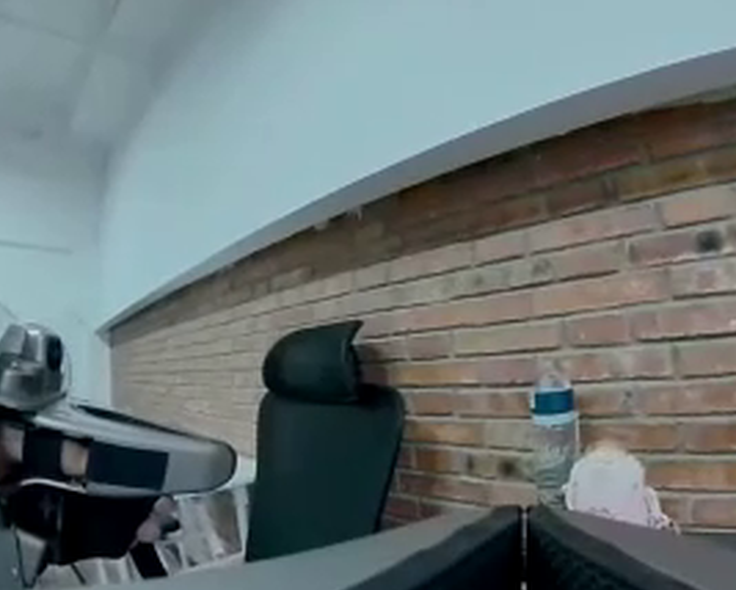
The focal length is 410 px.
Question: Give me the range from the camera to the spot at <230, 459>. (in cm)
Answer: approximately 23.3 cm

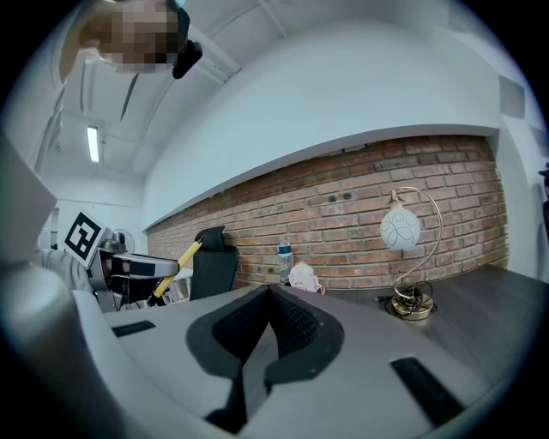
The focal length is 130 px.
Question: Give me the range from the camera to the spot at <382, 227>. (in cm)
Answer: approximately 34.4 cm

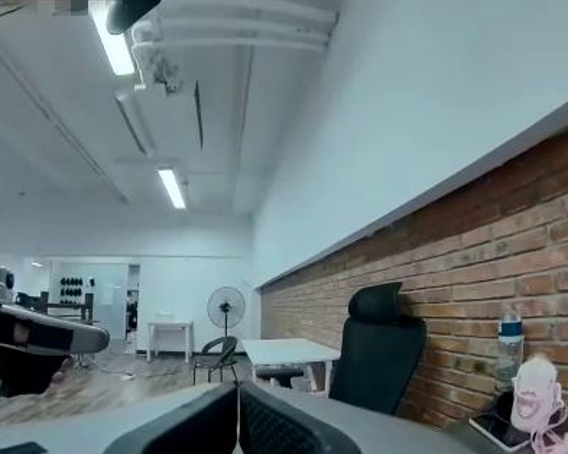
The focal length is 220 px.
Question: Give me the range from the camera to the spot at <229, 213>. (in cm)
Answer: approximately 432.9 cm

